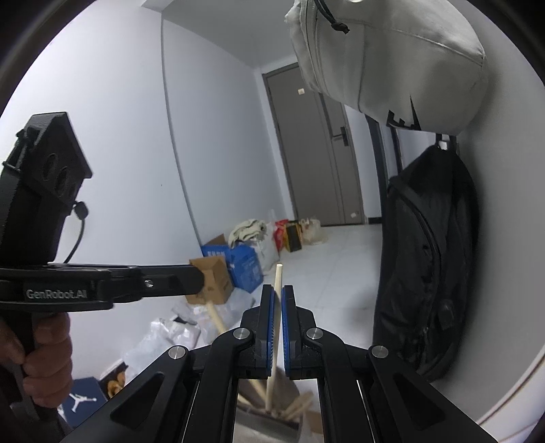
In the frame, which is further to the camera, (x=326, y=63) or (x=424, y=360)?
(x=424, y=360)

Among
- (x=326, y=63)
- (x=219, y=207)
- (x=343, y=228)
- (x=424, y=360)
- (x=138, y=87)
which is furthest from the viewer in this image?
(x=343, y=228)

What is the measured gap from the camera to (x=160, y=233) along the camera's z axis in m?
1.072

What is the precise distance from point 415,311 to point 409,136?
77.6 cm

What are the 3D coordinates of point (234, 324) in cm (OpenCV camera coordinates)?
(-24.0, 48.6, 107.7)

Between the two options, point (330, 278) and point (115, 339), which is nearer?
point (115, 339)

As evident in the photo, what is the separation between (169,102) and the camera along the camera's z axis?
42.00 inches

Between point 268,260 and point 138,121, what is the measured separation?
1.325 meters

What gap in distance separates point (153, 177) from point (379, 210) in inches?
82.53

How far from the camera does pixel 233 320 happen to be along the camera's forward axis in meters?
1.073

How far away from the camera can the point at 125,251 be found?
870 mm

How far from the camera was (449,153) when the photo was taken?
203 mm

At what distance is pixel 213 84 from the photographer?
143.5 cm

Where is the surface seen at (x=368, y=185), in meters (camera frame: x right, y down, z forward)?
(0.948, -0.532, 2.040)

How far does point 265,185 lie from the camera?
84.36 inches

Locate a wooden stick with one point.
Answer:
(215, 317)

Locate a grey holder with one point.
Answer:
(273,426)

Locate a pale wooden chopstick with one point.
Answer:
(275, 327)

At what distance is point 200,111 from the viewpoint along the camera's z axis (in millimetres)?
1328

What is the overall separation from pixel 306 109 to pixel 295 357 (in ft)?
8.007
